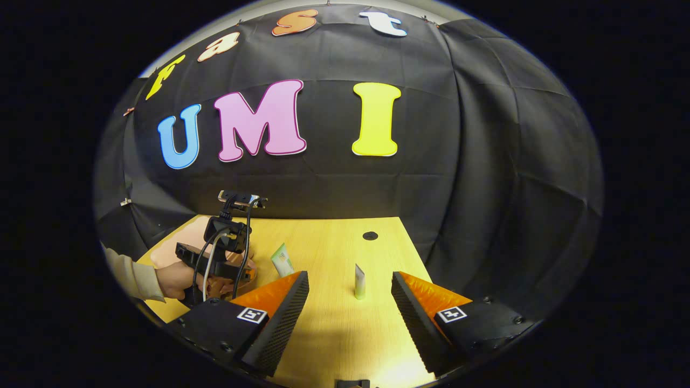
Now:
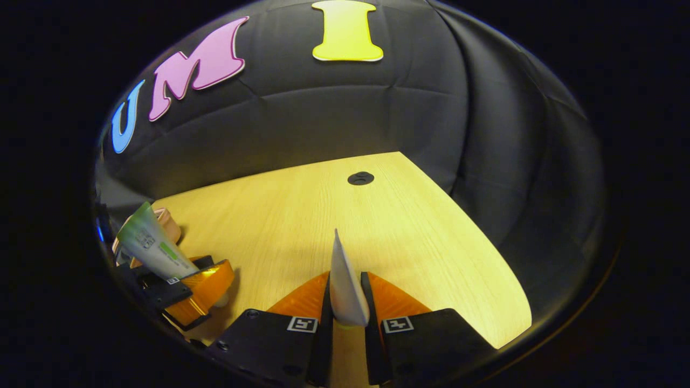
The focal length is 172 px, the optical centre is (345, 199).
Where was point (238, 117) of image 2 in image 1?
[298, 182]
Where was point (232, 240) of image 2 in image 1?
[295, 261]
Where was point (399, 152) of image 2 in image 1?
[397, 217]
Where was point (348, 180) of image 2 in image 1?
[363, 236]
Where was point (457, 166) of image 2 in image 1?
[439, 227]
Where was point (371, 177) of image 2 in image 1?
[376, 235]
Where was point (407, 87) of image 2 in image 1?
[409, 174]
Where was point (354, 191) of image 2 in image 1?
[366, 244]
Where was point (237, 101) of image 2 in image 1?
[299, 171]
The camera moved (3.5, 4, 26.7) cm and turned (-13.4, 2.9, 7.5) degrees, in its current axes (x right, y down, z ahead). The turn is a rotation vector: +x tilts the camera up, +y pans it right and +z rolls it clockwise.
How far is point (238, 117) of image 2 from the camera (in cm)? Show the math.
Match in image 1: (298, 182)
Lens distortion: too large to triangulate
Estimated depth ≈ 31.3 cm
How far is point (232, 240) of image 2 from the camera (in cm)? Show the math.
Match in image 1: (295, 261)
Lens distortion: too large to triangulate
Estimated depth ≈ 23.7 cm
